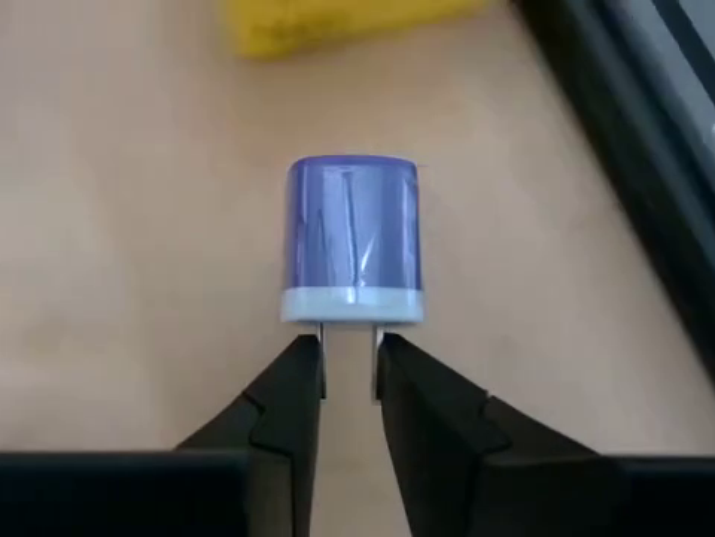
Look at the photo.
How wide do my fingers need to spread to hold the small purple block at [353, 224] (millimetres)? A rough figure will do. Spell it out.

Twenty-nine millimetres

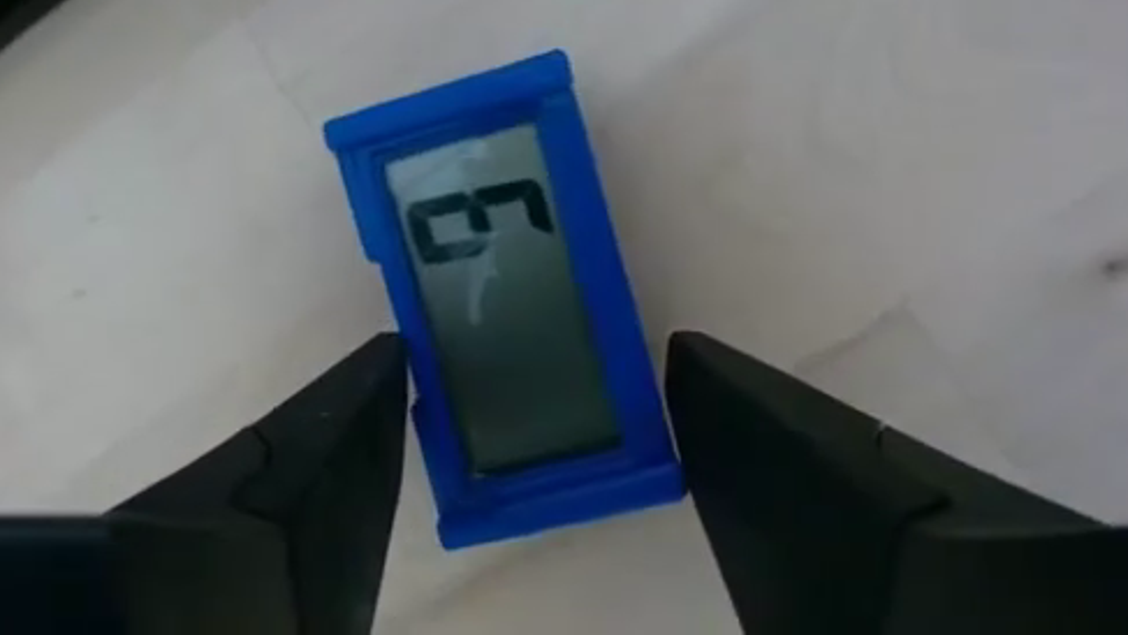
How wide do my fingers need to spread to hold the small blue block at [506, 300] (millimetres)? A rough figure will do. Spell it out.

Thirty-one millimetres

